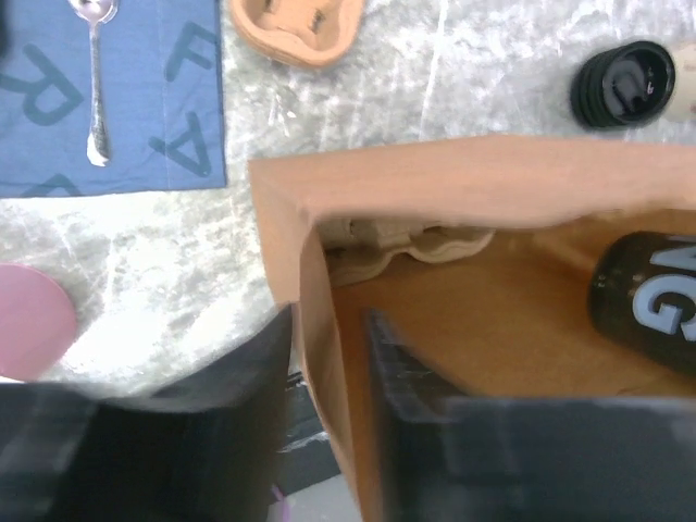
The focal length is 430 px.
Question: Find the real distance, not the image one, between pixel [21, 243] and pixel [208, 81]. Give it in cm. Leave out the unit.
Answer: 21.5

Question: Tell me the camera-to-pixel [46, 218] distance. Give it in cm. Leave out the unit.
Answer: 36.5

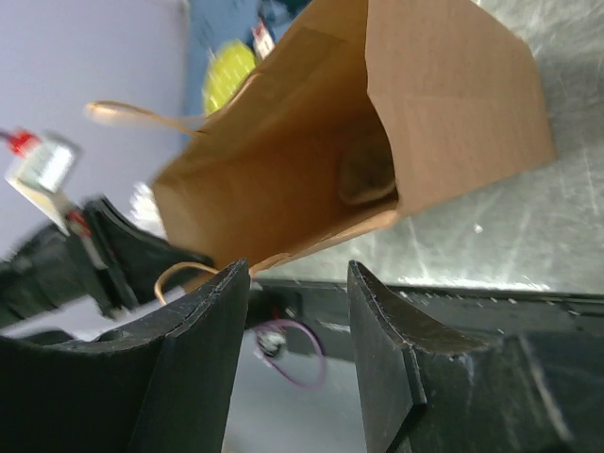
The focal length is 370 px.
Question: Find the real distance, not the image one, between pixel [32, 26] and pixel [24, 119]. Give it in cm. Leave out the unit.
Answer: 19.7

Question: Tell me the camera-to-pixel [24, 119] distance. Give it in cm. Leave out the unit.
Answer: 72.3

